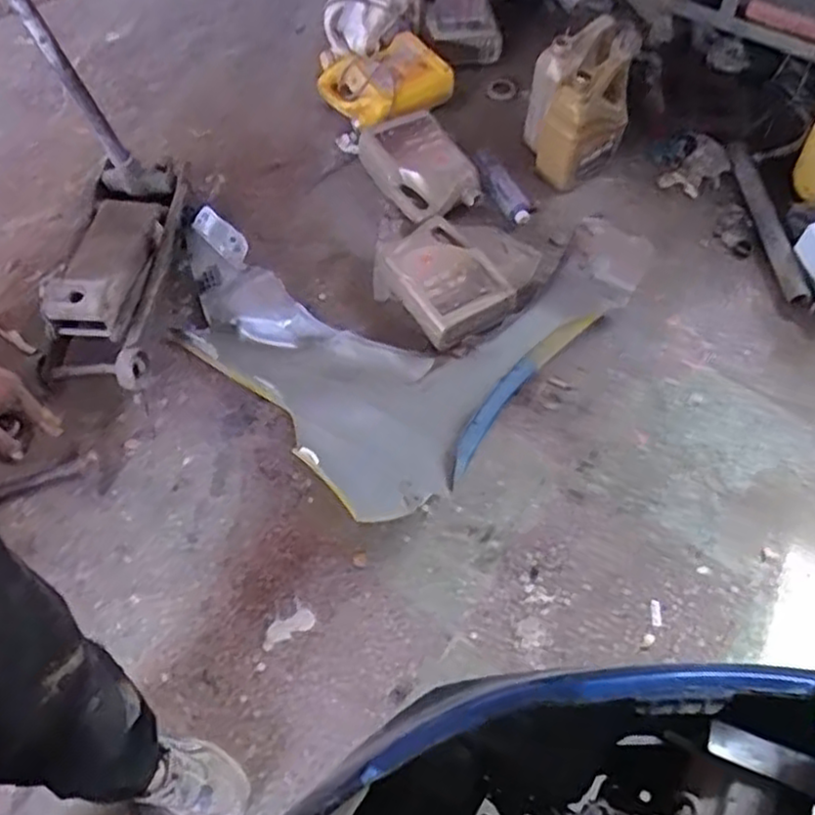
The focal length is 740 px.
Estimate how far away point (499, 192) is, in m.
1.833
